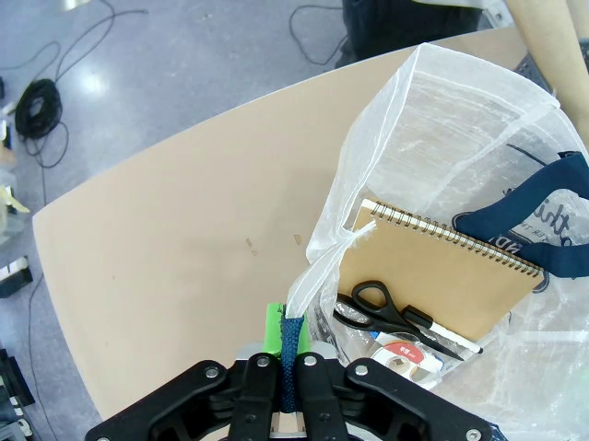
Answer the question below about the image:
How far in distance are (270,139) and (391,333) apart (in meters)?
0.266

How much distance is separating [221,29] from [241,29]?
0.313 feet

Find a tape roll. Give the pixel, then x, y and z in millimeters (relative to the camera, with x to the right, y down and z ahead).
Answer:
[398,353], at (105, 133, 306)

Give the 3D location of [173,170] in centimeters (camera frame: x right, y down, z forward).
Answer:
(-15.3, -6.4, 40.4)

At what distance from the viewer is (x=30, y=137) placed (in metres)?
1.382

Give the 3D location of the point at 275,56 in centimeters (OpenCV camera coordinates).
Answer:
(-8.3, -72.9, 136.6)

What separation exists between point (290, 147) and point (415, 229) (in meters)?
0.205

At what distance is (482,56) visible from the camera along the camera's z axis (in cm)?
42.2

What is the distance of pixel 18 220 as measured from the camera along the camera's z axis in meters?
1.331

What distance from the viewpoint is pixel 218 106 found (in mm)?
1348

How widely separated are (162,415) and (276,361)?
0.143 ft

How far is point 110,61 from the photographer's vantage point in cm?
140.2

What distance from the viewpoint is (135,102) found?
1.368m

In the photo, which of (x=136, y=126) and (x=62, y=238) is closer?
(x=62, y=238)

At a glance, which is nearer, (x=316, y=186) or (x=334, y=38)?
(x=316, y=186)

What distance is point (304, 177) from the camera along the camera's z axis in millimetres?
401

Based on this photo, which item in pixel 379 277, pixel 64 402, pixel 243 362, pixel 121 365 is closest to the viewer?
pixel 243 362

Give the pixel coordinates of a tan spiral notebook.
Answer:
(442, 277)

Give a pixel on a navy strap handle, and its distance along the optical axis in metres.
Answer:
[293, 332], 0.125 metres

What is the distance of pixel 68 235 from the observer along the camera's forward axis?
399 millimetres
